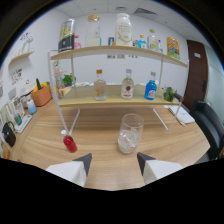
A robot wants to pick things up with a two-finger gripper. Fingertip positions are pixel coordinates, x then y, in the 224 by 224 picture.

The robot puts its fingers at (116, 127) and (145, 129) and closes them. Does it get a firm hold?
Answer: Yes

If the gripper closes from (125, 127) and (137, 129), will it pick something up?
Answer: No

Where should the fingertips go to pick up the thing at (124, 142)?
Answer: [[117, 125], [145, 130]]

